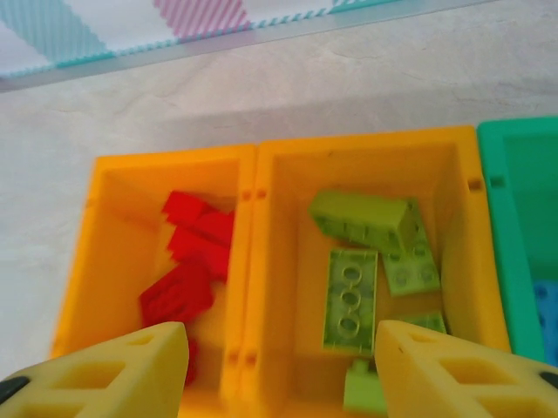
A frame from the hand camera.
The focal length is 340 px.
The range from the camera to the green bin at (500, 225) is 16.0 cm.
Relative to the camera, point (477, 266) sits at a depth of 15.9 cm.
In this image, the depth of point (285, 124) is roughly 29.9 cm.
